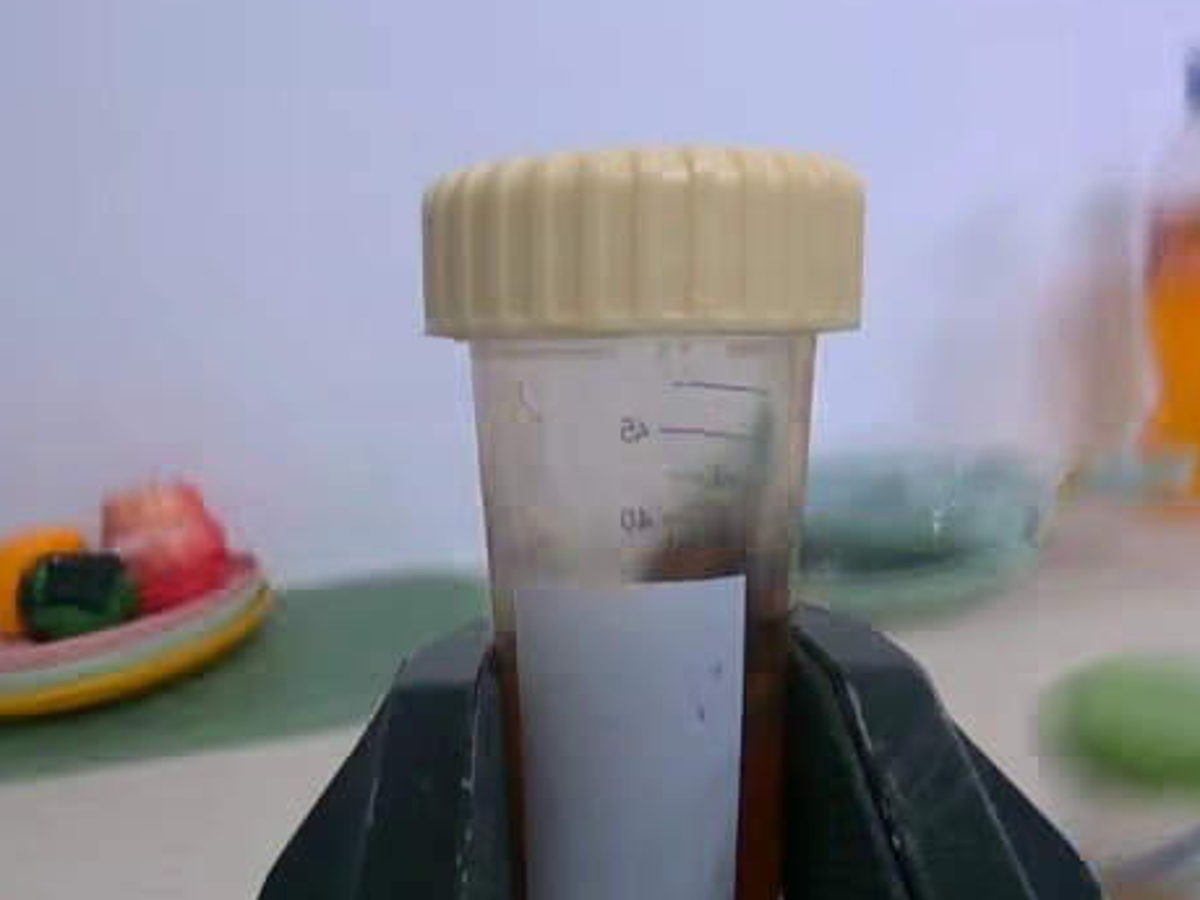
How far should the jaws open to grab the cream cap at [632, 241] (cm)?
1.2 centimeters
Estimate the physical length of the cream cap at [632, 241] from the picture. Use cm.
3.2 centimeters
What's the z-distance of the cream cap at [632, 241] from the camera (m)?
0.069 meters
